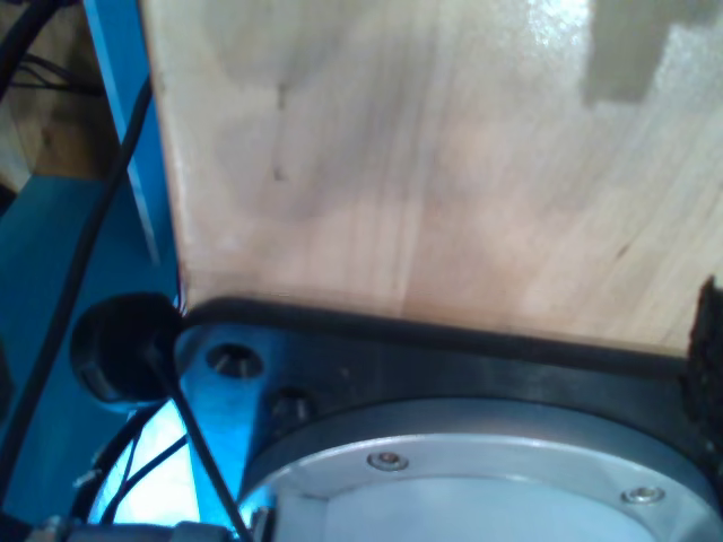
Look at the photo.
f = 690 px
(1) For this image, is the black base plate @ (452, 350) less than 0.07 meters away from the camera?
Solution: nope
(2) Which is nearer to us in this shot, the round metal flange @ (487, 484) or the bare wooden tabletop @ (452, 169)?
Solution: The bare wooden tabletop, by the look of it.
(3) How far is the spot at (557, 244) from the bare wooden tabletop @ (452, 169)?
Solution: Just about 0.022 meters.
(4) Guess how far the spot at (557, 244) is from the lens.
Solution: It's roughly 0.110 meters from the lens.
